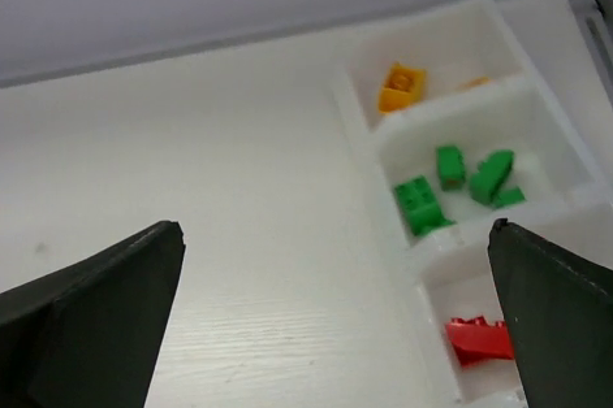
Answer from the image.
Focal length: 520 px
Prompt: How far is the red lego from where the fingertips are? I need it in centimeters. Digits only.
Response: 27.7

